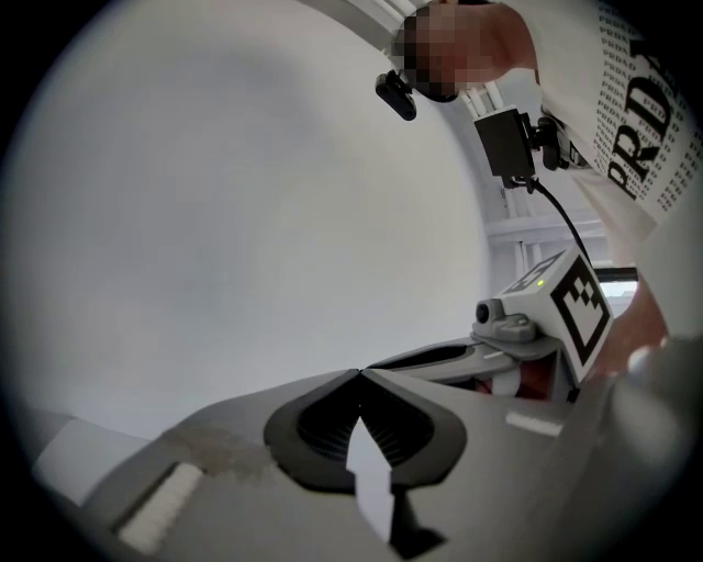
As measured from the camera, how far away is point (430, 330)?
0.566m

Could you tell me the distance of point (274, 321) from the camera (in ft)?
0.846

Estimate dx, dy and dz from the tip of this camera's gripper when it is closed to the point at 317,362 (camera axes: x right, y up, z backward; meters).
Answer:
(-0.078, -0.107, -0.195)

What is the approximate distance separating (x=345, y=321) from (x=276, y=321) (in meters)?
0.142

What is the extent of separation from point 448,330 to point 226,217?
33.45 inches

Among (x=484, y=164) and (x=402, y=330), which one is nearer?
(x=402, y=330)

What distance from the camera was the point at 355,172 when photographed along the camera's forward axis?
367mm

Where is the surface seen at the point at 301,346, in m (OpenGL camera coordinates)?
(-0.095, -0.119, -0.286)

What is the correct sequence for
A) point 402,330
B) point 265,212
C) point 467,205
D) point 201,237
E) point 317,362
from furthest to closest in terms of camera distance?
point 467,205 > point 402,330 > point 317,362 > point 265,212 > point 201,237

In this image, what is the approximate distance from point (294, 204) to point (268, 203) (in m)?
0.048

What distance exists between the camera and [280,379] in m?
0.259

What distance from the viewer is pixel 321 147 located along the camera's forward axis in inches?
12.17

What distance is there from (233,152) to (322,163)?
180 millimetres

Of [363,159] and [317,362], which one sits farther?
[363,159]

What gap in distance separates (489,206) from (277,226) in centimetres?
227.0

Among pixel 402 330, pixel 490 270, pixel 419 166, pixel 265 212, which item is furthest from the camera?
pixel 490 270

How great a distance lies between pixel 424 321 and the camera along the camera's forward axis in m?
0.540

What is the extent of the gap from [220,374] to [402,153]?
2.571 feet

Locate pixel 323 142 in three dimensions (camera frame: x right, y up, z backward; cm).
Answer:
(-6.9, 32.3, -31.2)

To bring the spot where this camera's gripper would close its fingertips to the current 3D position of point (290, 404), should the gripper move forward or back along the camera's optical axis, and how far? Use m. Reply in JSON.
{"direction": "back", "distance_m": 0.047}

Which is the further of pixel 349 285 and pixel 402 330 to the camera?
pixel 402 330

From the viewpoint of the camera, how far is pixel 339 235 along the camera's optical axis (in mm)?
339

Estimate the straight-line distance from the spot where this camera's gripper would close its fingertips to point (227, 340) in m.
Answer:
0.227

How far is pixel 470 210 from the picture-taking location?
99.1cm

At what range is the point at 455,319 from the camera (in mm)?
724

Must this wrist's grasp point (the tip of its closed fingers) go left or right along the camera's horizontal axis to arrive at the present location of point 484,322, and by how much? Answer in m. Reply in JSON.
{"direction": "right", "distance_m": 0.112}

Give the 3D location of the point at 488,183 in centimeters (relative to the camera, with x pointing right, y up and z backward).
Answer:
(161.9, 118.1, -149.1)
